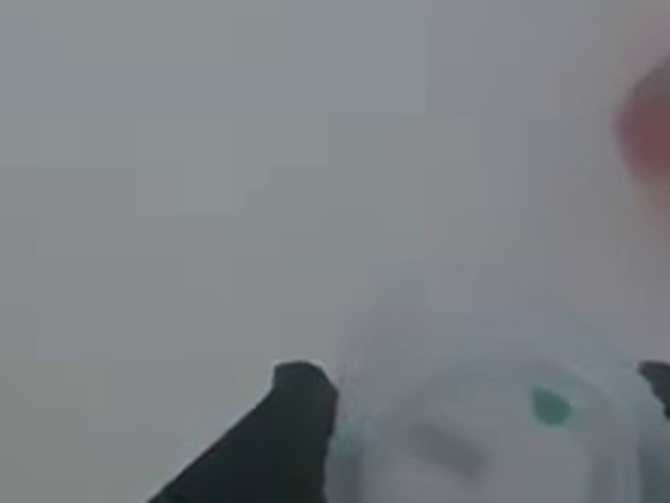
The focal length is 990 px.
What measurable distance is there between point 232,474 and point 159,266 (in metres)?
0.170

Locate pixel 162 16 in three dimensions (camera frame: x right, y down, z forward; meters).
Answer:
(-0.041, -0.057, 0.243)

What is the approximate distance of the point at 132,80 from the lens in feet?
0.802

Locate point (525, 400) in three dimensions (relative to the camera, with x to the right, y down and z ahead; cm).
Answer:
(1.6, 1.2, 8.2)

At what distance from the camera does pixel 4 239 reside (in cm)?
24.7

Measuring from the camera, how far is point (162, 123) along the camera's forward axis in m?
0.245

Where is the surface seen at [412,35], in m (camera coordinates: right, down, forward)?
(0.019, -0.053, 0.243)

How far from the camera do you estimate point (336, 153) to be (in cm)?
24.5

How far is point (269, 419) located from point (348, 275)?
0.152m

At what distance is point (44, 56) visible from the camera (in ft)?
0.801

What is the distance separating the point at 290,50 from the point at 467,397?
17.4 centimetres

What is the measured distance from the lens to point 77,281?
0.814ft

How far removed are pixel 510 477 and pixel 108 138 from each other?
184 millimetres

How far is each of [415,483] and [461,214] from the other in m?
0.168

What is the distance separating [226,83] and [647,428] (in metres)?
0.176

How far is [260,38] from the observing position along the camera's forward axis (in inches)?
9.59

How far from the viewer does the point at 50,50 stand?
24.4 cm

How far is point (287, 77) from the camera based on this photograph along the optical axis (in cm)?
24.4
